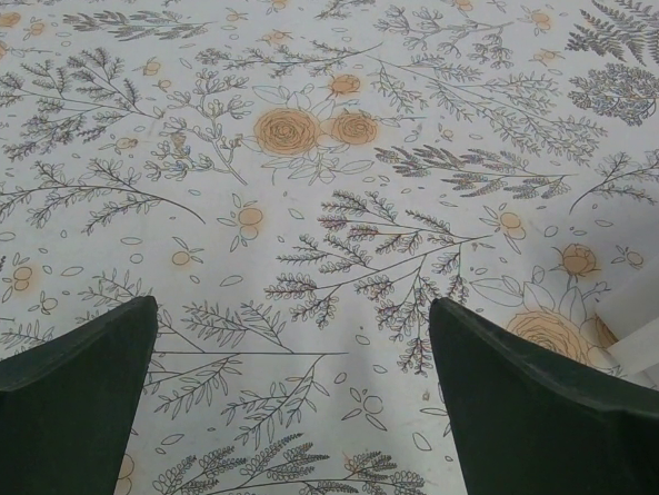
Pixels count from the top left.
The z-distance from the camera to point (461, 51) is 334 millimetres.
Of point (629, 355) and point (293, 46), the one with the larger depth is point (293, 46).
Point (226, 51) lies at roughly 321 millimetres from the camera.
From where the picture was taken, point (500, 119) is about 300 millimetres away.
